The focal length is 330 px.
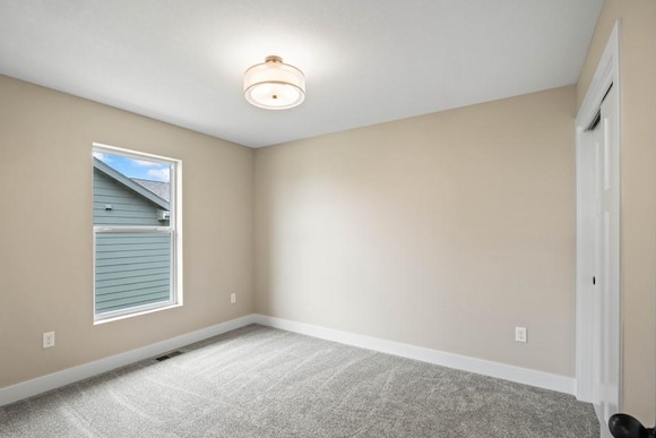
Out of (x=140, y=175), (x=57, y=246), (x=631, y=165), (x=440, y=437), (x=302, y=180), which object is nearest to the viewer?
(x=631, y=165)

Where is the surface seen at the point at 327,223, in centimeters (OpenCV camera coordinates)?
(-1, 6, 410)

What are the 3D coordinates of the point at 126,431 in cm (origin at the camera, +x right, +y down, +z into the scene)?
(-134, 141, 209)

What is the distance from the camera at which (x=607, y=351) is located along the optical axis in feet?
5.67

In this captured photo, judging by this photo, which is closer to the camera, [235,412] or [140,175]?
[235,412]

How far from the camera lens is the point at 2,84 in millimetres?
2425

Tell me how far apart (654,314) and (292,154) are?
379 centimetres

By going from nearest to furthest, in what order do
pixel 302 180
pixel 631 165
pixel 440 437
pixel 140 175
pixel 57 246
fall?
1. pixel 631 165
2. pixel 440 437
3. pixel 57 246
4. pixel 140 175
5. pixel 302 180

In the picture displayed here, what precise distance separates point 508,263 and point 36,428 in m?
3.82

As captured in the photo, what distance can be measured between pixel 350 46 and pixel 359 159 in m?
1.74

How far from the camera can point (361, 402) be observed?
254cm

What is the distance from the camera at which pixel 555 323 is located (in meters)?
2.79

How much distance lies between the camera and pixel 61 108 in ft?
9.04

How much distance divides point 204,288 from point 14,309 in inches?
69.7

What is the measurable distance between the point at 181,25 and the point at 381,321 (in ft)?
10.5

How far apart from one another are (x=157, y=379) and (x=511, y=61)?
3827 millimetres

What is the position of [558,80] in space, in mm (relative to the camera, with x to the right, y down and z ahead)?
(1840, -1103, 2731)

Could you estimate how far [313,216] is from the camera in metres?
4.22

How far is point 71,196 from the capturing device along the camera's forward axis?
2805 mm

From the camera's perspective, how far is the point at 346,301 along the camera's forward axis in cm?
390

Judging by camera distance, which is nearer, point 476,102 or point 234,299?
point 476,102

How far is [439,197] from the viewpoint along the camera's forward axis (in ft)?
11.0
